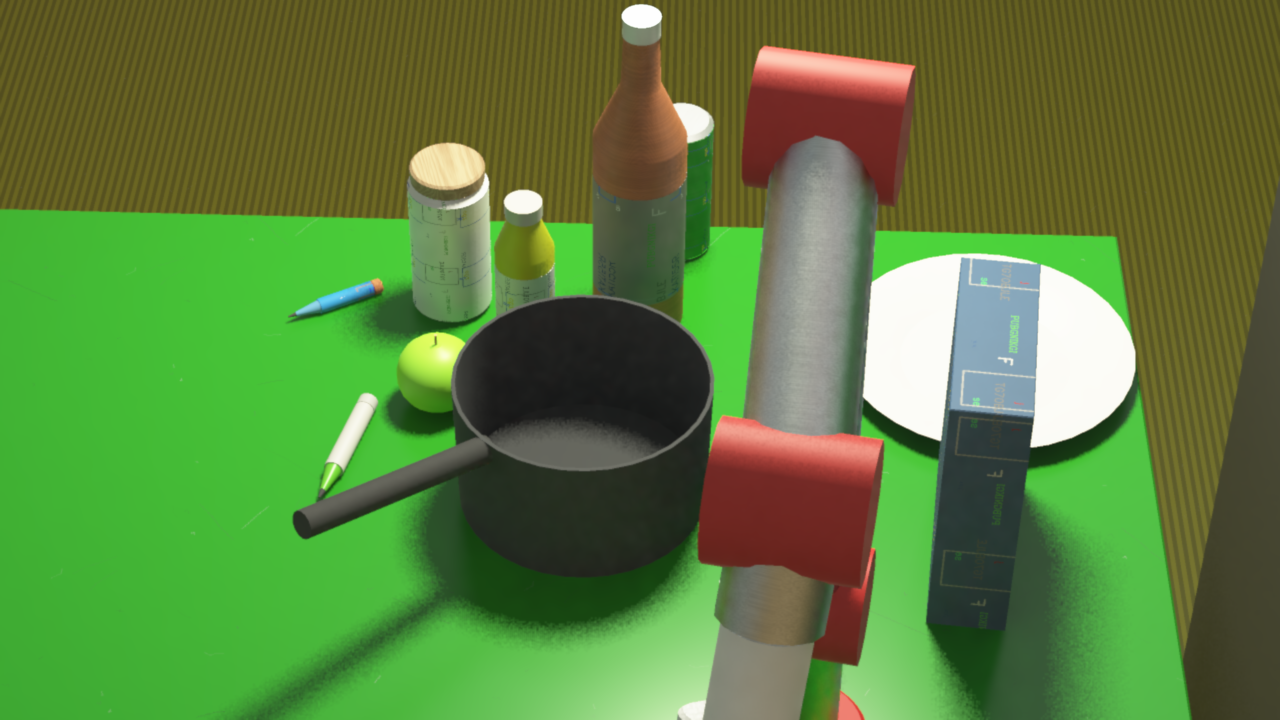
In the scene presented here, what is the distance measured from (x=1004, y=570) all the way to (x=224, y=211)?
1.981 meters

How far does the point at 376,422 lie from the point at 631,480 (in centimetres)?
28.2

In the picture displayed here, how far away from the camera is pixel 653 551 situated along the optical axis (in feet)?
7.215

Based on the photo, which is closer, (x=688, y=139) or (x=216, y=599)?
(x=216, y=599)

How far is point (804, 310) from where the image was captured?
1560mm

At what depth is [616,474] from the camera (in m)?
2.123

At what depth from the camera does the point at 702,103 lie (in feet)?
13.371

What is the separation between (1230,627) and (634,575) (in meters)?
0.708

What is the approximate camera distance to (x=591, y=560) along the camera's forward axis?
2.182 meters

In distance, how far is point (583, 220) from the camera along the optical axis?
152.59 inches

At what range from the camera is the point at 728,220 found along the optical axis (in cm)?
387.9

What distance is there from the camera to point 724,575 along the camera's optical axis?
1.548m

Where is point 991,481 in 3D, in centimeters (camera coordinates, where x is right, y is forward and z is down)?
(25.0, 205.8, 8.7)

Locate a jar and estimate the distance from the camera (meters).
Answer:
(449,232), 2.342 meters

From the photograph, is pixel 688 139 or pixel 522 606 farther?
pixel 688 139

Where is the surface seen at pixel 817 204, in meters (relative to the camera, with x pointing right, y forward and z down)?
(0.098, 1.590, -0.086)

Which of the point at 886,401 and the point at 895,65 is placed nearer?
the point at 895,65

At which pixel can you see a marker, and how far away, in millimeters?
(348, 440), 2283 millimeters

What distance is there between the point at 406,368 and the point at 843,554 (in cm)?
85.2
